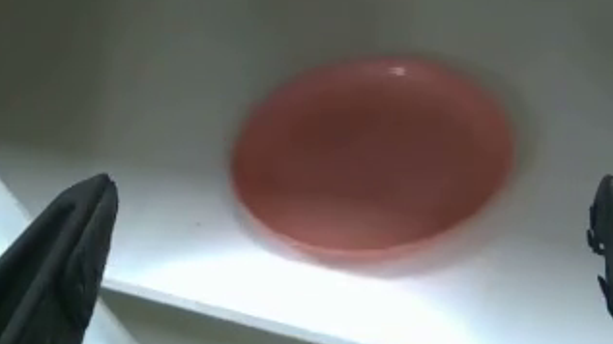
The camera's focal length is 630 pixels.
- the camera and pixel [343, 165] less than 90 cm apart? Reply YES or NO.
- YES.
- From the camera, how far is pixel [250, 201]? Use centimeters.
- Roughly 37.3 cm.
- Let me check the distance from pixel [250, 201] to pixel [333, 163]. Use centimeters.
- Roughly 5.5 cm.
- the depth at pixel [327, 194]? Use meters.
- Roughly 0.368 m.
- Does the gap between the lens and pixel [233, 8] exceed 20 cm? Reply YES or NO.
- YES.
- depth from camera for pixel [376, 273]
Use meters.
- Roughly 0.346 m.
